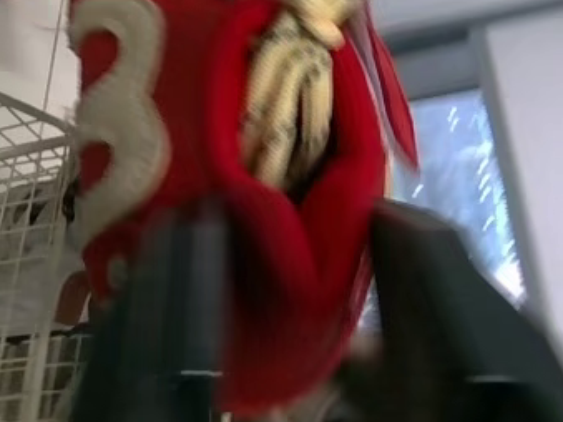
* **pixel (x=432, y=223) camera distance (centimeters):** 9.4
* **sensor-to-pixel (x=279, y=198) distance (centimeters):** 9.9
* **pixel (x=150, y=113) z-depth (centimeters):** 11.2
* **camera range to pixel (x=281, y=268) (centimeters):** 9.6
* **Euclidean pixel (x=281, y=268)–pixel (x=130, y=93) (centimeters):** 4.7
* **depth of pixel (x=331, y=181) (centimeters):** 10.5
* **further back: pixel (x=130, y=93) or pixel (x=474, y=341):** pixel (x=130, y=93)
